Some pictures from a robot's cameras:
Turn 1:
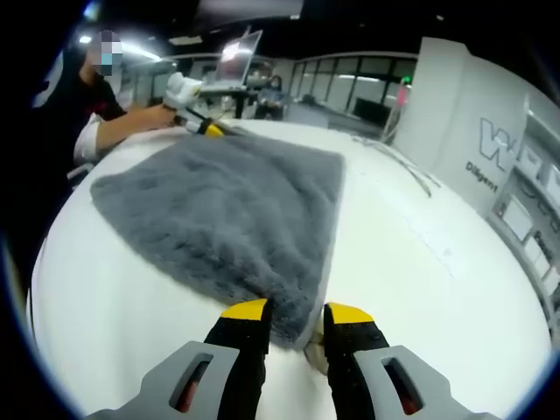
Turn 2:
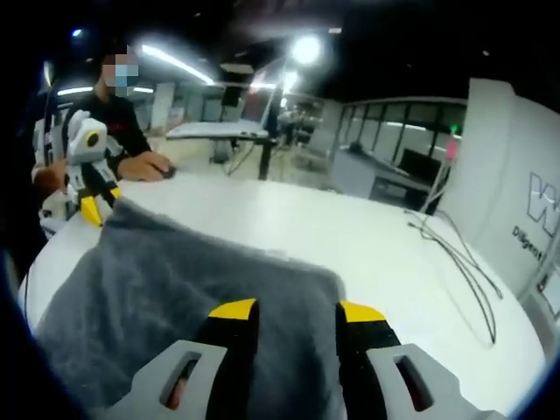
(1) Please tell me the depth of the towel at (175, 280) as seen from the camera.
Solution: 15.1cm
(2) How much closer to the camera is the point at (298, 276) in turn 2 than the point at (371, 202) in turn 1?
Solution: 8.5cm
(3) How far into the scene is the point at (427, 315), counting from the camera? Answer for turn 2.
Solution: 18.7cm
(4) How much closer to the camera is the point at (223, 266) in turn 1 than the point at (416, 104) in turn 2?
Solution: 265.0cm
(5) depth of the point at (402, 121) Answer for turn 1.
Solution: 200.0cm
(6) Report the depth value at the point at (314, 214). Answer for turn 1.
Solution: 19.0cm
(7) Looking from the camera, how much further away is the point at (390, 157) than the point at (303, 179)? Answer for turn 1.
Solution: 41.8cm
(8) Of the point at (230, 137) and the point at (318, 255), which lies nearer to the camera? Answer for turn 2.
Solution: the point at (318, 255)
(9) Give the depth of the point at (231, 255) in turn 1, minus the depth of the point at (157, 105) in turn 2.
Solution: -266.5cm
